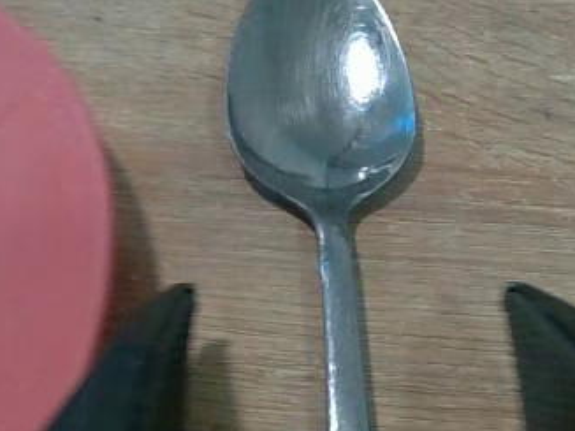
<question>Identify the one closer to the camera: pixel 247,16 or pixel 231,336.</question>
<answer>Pixel 231,336.</answer>
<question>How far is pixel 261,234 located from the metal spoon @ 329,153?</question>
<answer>1.9 cm.</answer>
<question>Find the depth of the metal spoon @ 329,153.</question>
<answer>13.0 cm.</answer>
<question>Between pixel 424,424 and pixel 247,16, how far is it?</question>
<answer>8.8 cm.</answer>
